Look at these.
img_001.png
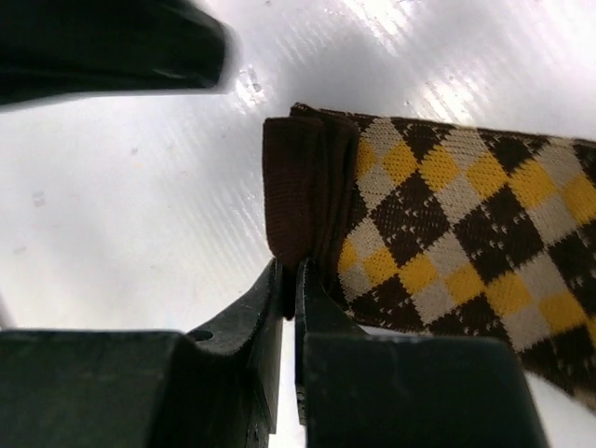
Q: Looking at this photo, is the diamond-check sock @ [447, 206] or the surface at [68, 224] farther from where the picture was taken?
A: The surface at [68, 224].
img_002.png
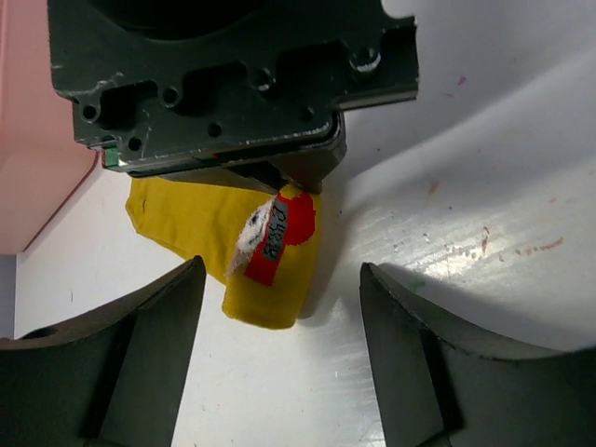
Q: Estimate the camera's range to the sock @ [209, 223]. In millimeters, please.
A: 213 mm.
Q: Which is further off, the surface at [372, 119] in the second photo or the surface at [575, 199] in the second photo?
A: The surface at [372, 119] in the second photo.
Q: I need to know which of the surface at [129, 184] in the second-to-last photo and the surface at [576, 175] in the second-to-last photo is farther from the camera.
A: The surface at [129, 184] in the second-to-last photo.
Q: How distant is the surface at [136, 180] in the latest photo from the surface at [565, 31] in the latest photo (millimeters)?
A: 279 mm.
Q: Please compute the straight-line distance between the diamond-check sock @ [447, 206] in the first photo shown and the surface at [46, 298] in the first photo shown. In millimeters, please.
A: 245 mm.
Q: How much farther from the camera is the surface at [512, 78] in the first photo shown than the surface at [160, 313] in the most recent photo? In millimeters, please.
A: 24 mm.
